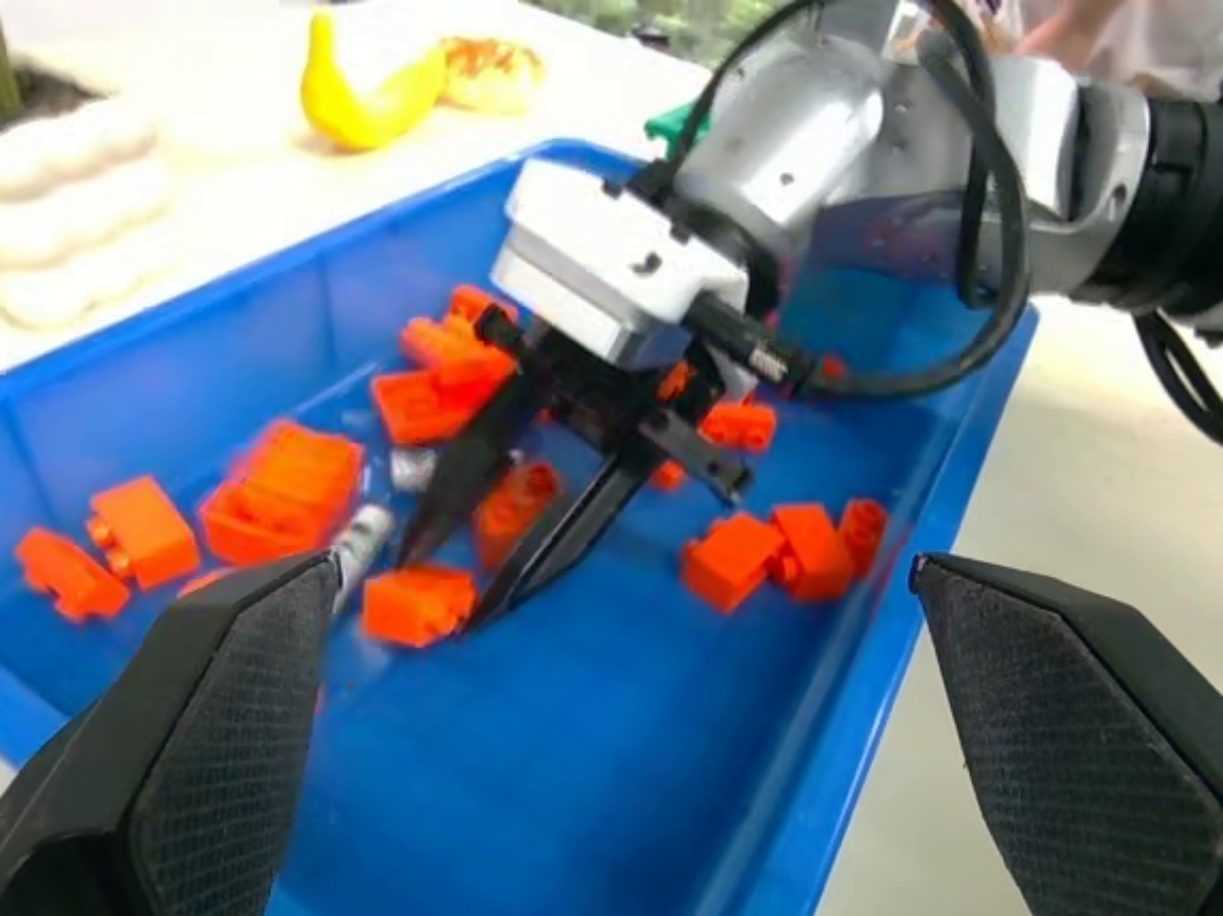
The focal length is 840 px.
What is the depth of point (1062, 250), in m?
0.23
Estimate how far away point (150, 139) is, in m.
0.35
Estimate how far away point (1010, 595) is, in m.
0.08
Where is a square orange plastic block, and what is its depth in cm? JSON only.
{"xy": [148, 542], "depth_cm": 23.9}
